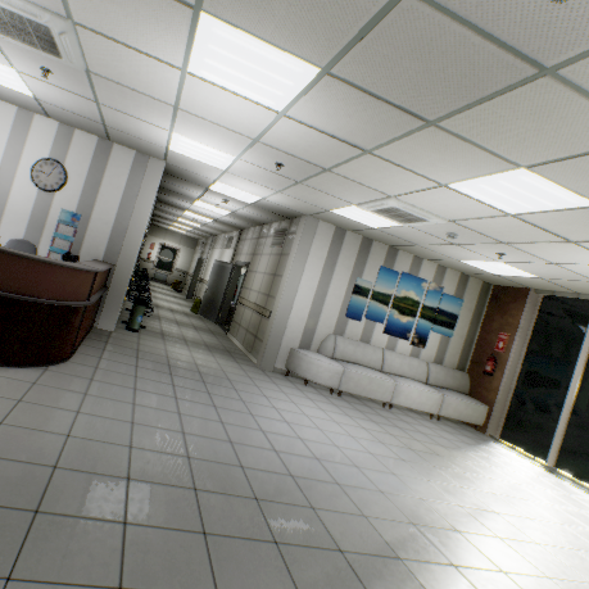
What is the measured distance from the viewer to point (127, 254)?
728 centimetres

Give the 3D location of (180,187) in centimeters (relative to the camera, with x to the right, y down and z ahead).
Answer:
(-276, -255, 952)

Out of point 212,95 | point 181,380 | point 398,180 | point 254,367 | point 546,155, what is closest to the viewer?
point 546,155

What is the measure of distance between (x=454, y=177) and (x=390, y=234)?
354 centimetres

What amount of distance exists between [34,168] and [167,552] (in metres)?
6.73

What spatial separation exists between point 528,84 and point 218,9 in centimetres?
204

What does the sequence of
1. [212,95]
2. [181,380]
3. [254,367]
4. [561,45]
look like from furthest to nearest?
[254,367] > [181,380] > [212,95] > [561,45]

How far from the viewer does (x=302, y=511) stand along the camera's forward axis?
3.31 m

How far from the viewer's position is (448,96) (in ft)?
9.91

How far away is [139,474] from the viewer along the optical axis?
299 cm

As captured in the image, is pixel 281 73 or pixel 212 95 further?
pixel 212 95

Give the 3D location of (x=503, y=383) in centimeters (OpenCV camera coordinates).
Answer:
(439, 187, 930)

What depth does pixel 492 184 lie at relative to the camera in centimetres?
436

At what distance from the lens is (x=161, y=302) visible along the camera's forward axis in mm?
14576

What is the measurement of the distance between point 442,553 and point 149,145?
6540mm

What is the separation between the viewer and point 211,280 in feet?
46.6

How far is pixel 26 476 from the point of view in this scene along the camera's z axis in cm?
249

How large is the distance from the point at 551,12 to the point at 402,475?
4492 millimetres

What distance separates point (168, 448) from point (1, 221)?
5551mm

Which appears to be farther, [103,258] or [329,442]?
[103,258]

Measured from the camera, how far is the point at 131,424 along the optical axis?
12.4 ft

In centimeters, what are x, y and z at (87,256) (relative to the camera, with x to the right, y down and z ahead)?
(-375, -70, 707)

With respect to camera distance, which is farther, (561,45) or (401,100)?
(401,100)
